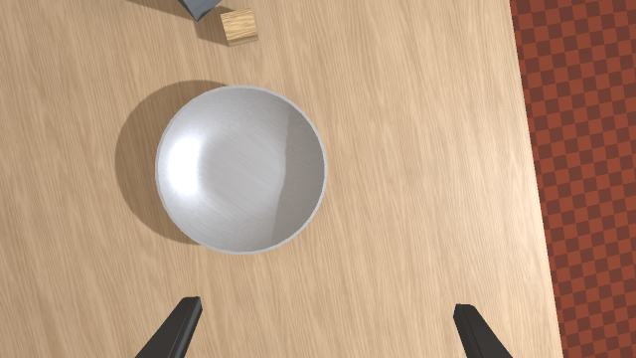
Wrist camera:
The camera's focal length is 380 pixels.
The block at (x=239, y=27) is at a depth of 38.8 cm.
Checking point (x=623, y=82) against the bowl at (x=240, y=169), the one with less depth is the bowl at (x=240, y=169).
The range from the camera to point (x=214, y=223) is 40.8 cm.
